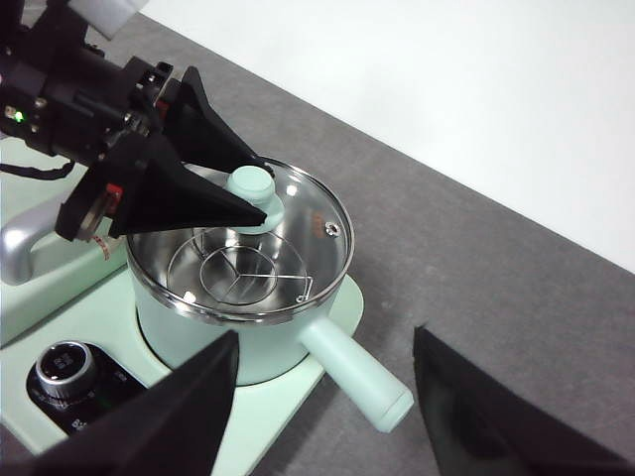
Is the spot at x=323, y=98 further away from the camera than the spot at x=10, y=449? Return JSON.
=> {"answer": true}
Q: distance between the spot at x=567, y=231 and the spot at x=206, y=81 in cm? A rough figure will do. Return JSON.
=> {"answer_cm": 59}
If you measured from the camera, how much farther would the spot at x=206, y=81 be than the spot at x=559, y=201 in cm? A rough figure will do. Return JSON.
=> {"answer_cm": 11}
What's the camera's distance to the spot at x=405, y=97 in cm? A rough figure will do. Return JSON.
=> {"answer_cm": 66}
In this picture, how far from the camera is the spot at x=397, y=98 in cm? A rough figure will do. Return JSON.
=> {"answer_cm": 67}
